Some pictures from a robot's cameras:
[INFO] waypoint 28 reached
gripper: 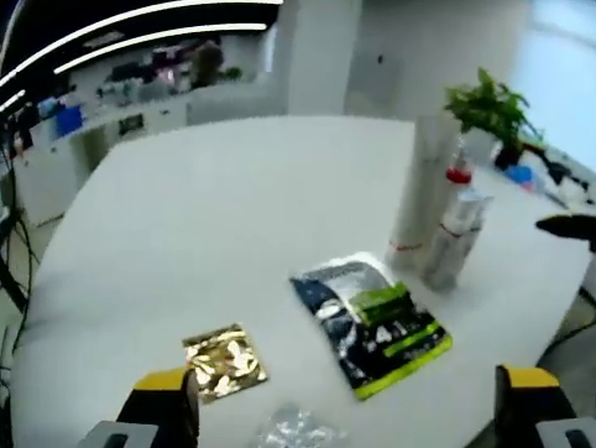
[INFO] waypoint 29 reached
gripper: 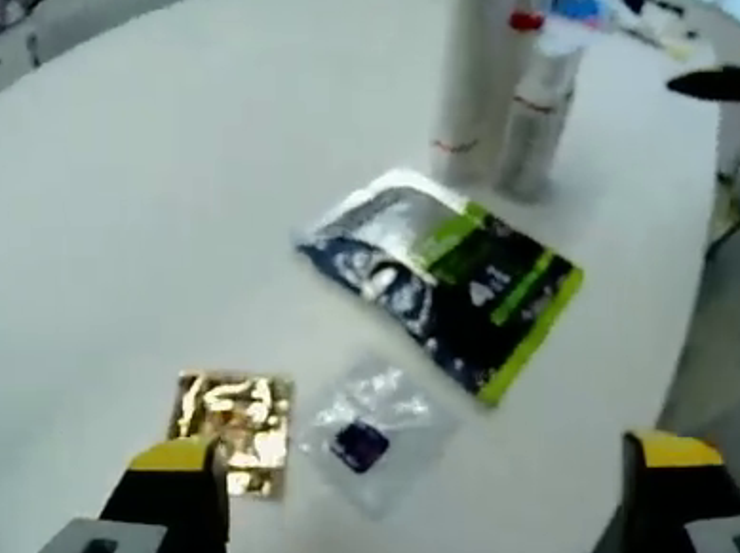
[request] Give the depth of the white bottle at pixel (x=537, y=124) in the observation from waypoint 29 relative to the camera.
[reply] Maybe 0.230 meters.
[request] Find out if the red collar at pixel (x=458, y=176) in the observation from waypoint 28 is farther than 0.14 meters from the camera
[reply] Yes.
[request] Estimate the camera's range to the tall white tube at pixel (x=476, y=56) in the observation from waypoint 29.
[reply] I'd estimate 0.213 meters.
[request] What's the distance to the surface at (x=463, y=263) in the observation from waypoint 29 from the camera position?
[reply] 0.242 meters.
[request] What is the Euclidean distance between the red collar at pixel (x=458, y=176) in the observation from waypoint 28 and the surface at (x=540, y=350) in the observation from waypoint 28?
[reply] Straight line: 0.237 meters.
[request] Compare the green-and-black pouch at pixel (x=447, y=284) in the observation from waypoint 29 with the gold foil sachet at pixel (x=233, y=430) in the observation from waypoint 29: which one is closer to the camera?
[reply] The gold foil sachet is closer.
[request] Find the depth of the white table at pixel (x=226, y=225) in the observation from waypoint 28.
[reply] Approximately 0.370 meters.
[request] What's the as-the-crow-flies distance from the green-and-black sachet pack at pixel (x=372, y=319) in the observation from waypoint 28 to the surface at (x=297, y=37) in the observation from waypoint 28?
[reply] About 2.814 meters apart.
